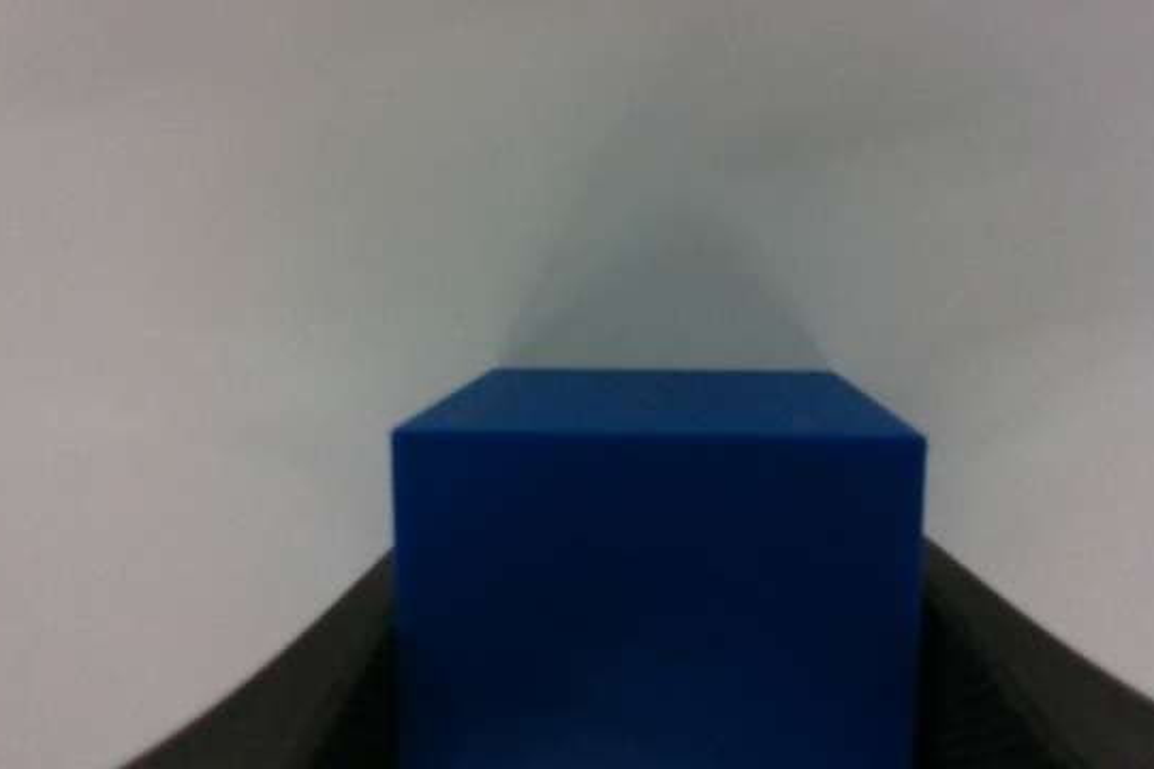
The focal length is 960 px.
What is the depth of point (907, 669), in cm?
9.8
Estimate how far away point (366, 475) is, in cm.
14.4
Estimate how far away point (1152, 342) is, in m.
0.138
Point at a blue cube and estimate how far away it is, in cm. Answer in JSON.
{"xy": [657, 520], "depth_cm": 9.6}
